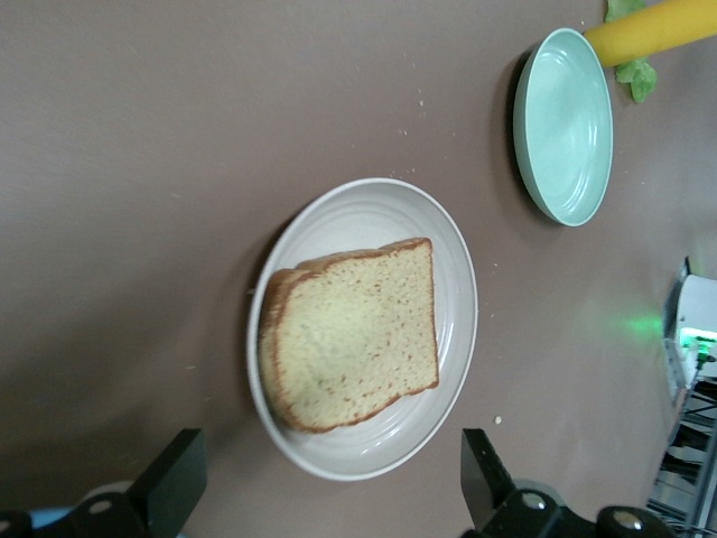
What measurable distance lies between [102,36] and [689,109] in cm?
98.2

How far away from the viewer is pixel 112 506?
10.3 cm

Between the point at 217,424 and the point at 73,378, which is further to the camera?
the point at 217,424

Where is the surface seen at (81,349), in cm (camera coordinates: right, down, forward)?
(-13.1, 3.5, 20.1)

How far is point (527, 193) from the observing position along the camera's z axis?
44.7 cm

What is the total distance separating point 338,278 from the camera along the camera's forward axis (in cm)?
26.6

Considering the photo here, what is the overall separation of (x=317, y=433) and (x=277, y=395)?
0.041 meters

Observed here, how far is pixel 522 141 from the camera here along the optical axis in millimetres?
402

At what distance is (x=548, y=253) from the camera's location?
19.01 inches

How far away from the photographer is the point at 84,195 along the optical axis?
199 millimetres

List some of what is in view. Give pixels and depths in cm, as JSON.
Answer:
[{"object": "plate", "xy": [369, 207], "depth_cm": 29.3}]

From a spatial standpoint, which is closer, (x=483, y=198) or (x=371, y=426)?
(x=371, y=426)

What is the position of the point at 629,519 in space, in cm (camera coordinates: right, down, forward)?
(5.8, 5.4, 9.4)

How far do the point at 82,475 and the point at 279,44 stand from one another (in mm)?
253

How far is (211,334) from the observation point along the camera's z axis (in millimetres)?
241

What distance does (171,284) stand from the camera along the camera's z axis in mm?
226

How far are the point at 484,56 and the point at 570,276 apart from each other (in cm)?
27.8

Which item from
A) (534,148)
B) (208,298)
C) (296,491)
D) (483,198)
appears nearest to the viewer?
(208,298)
